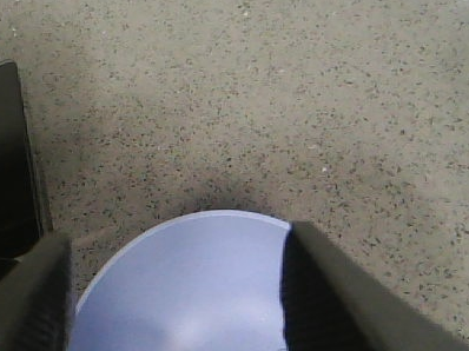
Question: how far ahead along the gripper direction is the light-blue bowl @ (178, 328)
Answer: Approximately 0.160 m

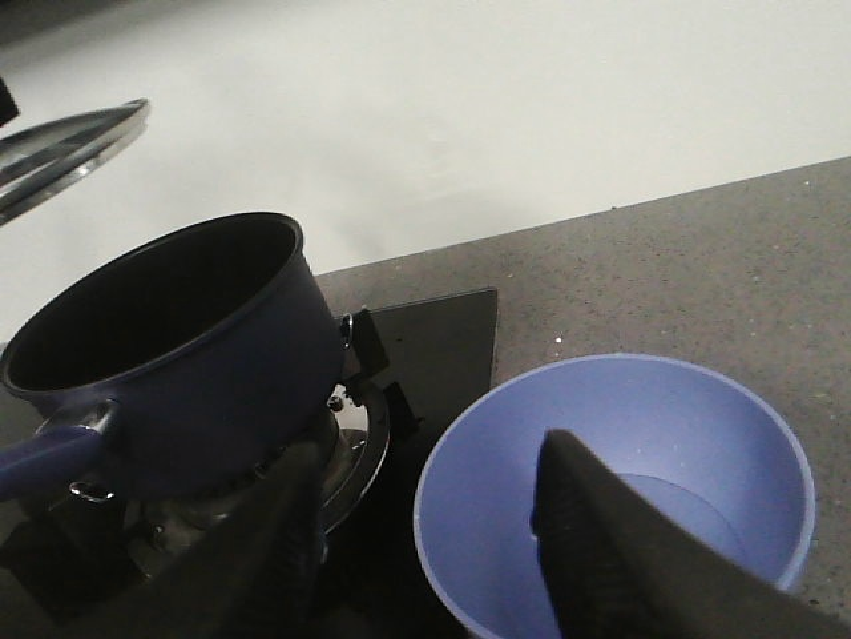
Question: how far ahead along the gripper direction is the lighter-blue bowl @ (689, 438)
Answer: Approximately 0.161 m

